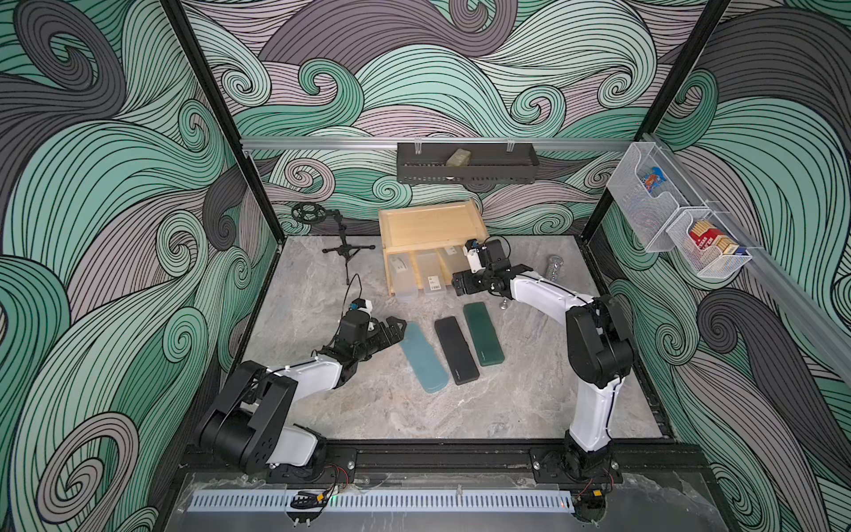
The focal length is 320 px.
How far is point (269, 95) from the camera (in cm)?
88.2
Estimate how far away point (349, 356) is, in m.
0.715
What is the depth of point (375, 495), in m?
0.713
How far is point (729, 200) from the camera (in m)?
0.705
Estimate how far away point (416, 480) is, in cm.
73.5
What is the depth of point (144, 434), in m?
0.659
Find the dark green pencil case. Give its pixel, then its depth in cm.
(488, 344), 94.7 cm
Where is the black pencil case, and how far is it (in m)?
(464, 367), 0.891 m
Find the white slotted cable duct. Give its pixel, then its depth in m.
(559, 501), 0.706 m
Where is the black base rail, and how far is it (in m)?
(642, 462), 0.761 m
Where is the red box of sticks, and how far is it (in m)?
(704, 234), 0.675 m
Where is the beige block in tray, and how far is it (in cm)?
(460, 157), 92.8 cm
